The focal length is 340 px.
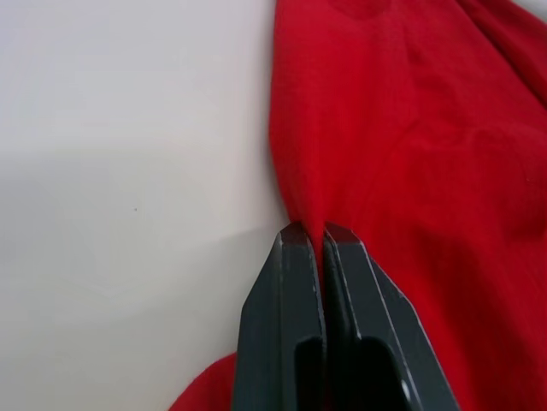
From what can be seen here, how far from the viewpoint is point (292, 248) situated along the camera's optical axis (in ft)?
0.232

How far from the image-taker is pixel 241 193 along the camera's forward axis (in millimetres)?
108

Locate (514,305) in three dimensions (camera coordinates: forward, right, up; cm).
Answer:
(8.9, 6.5, -2.7)

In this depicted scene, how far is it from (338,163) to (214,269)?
49 millimetres

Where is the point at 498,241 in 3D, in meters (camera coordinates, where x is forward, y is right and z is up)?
(0.105, 0.071, -0.011)

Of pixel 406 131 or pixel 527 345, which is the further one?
pixel 406 131

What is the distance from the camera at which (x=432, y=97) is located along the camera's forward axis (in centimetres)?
14.2

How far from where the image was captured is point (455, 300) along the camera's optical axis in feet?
0.307

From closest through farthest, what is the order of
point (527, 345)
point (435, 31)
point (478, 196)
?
point (527, 345), point (478, 196), point (435, 31)

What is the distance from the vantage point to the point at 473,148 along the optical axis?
4.97 inches

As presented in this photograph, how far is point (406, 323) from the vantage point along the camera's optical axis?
6.1cm

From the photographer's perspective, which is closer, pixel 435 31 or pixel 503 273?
pixel 503 273

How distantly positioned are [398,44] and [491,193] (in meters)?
0.078

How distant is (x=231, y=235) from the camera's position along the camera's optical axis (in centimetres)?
10.1

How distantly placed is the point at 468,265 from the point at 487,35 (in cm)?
15.0

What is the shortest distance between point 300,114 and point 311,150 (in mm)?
15

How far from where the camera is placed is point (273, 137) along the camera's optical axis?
0.367 ft

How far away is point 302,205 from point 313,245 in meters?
0.013

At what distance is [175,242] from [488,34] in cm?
19.6

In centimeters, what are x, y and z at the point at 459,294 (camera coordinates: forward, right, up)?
(9.4, 5.2, -2.5)

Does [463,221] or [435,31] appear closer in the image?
[463,221]

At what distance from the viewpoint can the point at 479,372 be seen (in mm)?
84

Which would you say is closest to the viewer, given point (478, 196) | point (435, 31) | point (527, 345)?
point (527, 345)
